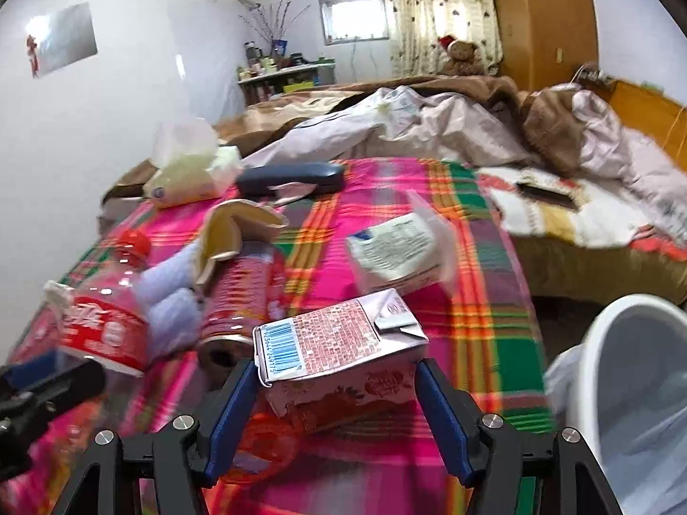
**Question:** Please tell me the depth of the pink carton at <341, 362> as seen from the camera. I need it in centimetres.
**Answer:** roughly 10.9 centimetres

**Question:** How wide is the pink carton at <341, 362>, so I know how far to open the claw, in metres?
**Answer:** roughly 0.067 metres

